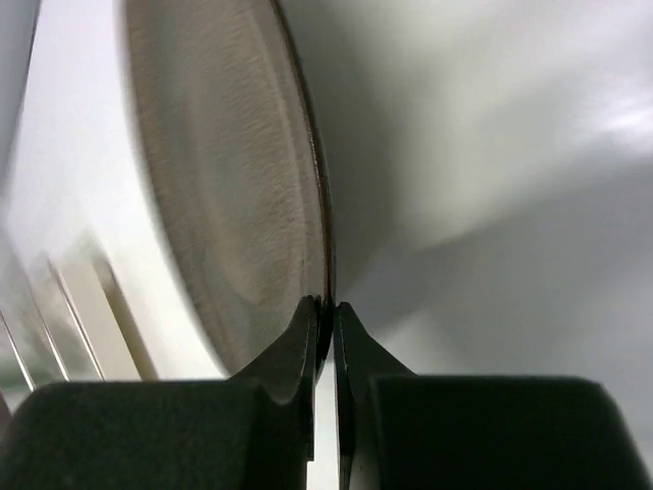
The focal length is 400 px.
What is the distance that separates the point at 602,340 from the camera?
0.135m

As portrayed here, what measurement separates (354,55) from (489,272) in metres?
0.106

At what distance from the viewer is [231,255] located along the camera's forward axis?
0.729ft

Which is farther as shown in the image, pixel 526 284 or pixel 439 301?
pixel 439 301

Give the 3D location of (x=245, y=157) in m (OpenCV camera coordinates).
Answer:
(-0.042, -0.044, 0.191)

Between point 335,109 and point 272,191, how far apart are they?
0.155ft

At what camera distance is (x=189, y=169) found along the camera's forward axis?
0.755 feet

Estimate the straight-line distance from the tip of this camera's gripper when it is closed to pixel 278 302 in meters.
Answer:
0.054

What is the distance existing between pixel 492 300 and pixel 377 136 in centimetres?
8.3

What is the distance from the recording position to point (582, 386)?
0.034 metres

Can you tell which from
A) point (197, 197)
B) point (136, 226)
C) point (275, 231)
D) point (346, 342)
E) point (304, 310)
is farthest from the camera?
point (136, 226)

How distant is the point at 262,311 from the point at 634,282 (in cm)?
16.0

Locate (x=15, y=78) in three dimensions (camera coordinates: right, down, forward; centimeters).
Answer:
(-42.6, -23.0, 53.2)

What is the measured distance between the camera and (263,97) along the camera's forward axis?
0.170 m

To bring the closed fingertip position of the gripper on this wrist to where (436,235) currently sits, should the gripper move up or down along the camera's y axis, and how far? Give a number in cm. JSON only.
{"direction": "up", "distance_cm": 2.8}

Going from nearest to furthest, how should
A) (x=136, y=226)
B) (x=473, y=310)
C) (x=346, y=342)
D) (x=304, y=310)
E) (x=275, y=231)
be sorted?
(x=346, y=342)
(x=304, y=310)
(x=473, y=310)
(x=275, y=231)
(x=136, y=226)

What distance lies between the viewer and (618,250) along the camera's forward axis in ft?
0.409

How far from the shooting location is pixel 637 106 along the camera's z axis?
0.369ft

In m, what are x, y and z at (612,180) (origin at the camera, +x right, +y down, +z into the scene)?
(0.085, -0.021, 0.121)

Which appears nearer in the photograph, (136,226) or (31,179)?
(136,226)

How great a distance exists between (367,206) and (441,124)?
5.1cm

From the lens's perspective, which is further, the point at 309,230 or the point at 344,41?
the point at 344,41

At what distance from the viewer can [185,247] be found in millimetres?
251

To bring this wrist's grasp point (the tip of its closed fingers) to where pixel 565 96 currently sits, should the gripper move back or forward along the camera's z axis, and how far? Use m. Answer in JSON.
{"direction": "back", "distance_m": 0.026}

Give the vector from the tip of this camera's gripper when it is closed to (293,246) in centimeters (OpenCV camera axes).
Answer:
(-1.5, -2.3, 2.8)

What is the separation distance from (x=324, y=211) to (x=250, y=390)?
0.101m

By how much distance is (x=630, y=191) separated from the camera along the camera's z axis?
4.68 inches
